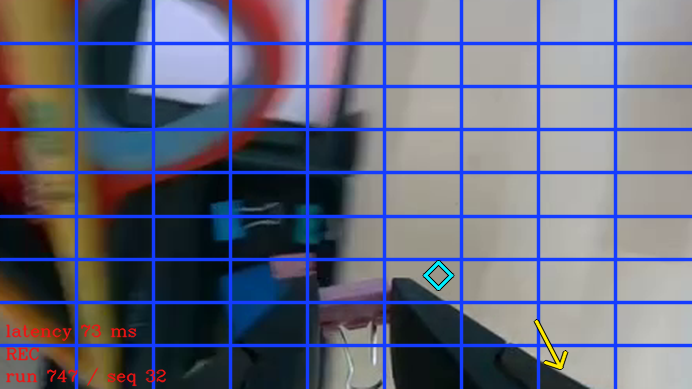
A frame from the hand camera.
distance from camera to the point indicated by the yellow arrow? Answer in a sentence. I'd estimate 22.7cm.
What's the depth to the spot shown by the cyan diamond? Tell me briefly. 21.8cm or so.
